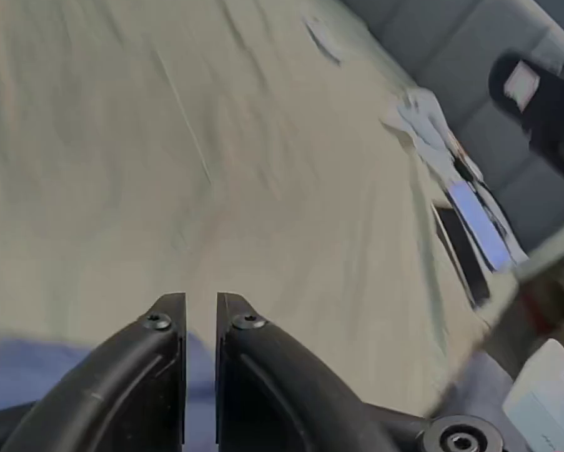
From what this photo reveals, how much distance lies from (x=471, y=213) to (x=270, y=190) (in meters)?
0.437

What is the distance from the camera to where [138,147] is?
0.302m

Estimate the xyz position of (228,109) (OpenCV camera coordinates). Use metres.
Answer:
(-0.061, -0.136, 0.400)

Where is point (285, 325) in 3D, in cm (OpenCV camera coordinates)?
(0.5, 8.6, 30.5)

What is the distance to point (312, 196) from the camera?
40.7 cm

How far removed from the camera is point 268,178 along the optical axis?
0.381 m

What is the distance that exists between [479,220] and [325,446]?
2.179 feet

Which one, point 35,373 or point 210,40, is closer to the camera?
point 35,373

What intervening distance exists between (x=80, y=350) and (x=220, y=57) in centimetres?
40.3

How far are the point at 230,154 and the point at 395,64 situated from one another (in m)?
0.644

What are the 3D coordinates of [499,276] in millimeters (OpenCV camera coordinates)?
(394, 108, 582)

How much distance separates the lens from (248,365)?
83 mm

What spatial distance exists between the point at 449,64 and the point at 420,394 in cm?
67.8

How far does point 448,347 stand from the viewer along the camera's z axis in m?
0.407

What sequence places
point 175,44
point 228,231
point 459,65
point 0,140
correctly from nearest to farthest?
point 0,140 < point 228,231 < point 175,44 < point 459,65

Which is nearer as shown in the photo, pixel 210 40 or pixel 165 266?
pixel 165 266

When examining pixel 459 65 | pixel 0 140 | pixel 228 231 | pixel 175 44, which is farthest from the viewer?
pixel 459 65

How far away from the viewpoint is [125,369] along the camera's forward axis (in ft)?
0.232

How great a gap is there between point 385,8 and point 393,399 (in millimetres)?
854

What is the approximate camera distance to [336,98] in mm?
570

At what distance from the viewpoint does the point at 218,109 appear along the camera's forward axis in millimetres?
392

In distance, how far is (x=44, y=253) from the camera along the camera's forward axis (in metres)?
0.212

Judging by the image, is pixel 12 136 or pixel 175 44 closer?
pixel 12 136
